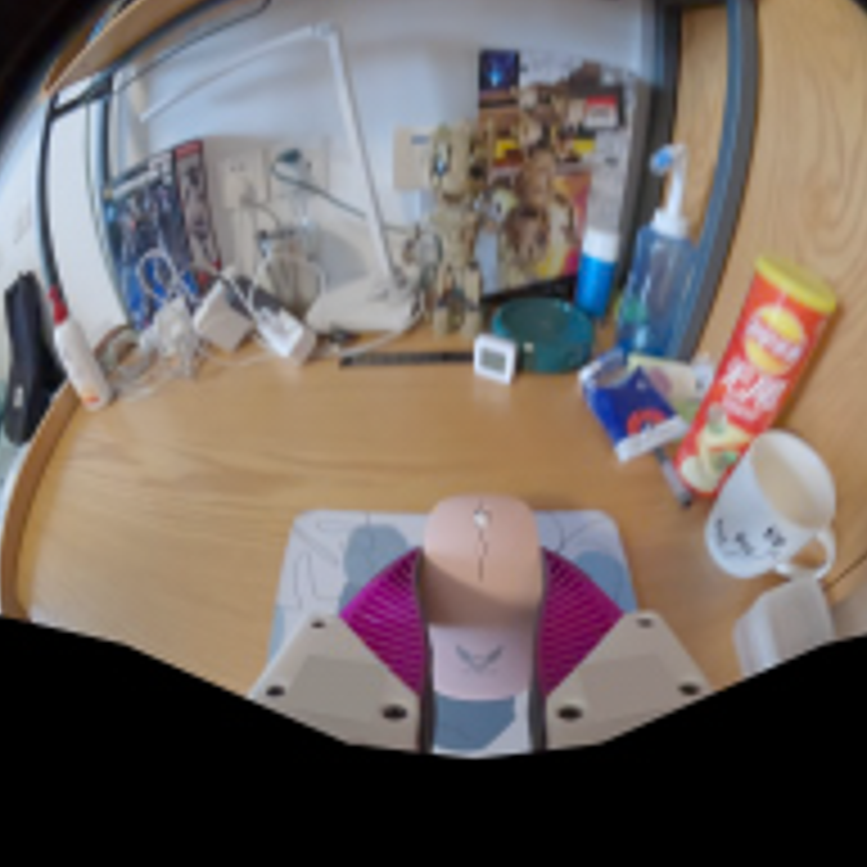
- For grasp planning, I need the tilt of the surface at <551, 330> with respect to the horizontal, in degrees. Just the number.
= 8
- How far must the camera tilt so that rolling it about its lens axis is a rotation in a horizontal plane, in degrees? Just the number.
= 43
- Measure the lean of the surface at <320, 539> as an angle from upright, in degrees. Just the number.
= 90
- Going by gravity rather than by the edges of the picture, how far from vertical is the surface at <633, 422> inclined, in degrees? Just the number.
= 78
